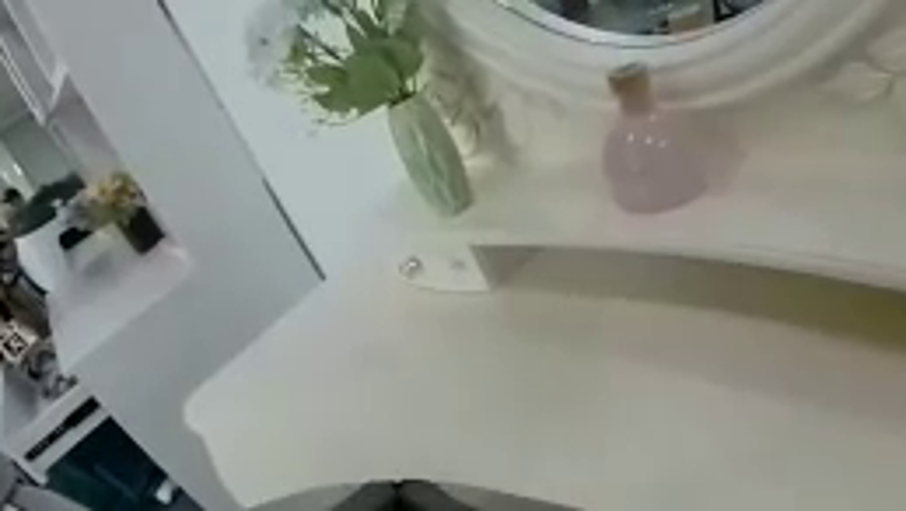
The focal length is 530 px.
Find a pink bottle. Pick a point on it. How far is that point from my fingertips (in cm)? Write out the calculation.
Where the fingertips would meet: at (371, 465), depth: about 10.7 cm
Pink bottle: at (655, 162), depth: about 37.8 cm
Forward = object depth - fingertip depth = 37.8 - 10.7 = 27.1 cm
Right of the fingertips: about 19.8 cm
Down from the fingertips: about -9.4 cm
Distance = sqrt(forward^2 + right^2 + down^2) = sqrt(27.1^2 + 19.8^2 + (-9.4)^2) = 34.9 cm
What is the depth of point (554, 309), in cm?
49.0
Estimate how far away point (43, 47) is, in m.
1.025
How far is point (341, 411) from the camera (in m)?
0.502
